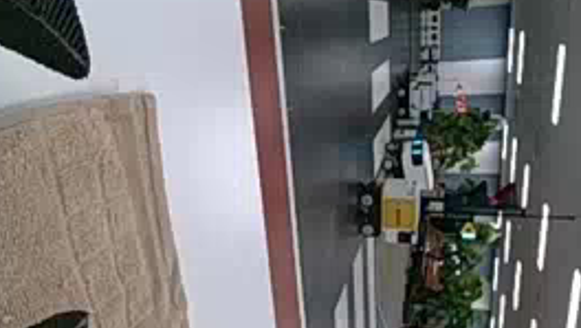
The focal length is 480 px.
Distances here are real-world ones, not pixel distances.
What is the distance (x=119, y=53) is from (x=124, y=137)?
67 millimetres

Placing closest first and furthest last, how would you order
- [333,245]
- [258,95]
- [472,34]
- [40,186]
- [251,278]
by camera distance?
[40,186], [251,278], [258,95], [333,245], [472,34]

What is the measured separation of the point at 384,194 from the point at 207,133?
5334 millimetres

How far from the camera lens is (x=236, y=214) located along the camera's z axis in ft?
1.60

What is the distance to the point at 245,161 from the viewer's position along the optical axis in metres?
0.51

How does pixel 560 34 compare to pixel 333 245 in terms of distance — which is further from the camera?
pixel 560 34

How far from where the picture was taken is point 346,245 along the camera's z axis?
5207 mm

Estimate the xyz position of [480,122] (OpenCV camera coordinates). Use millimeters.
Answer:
(3683, -798, 9389)

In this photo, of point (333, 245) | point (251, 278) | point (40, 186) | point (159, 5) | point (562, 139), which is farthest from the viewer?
point (562, 139)

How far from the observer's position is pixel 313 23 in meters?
3.86

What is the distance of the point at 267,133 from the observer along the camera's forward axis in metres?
2.83

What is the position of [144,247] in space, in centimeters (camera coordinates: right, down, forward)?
(-9.8, 5.6, 31.2)

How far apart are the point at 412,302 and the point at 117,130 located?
10.97m

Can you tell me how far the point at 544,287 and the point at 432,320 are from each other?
108.99 inches

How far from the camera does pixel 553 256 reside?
7770mm

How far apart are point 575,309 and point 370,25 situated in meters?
4.66

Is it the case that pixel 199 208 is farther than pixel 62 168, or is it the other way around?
pixel 199 208

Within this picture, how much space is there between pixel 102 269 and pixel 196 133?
6.70 inches

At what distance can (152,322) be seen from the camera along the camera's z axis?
0.32 metres

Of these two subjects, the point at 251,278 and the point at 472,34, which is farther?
the point at 472,34

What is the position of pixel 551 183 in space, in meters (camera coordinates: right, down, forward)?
(4.407, 0.344, 8.137)

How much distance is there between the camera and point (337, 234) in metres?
4.73

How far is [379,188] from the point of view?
5.83 metres
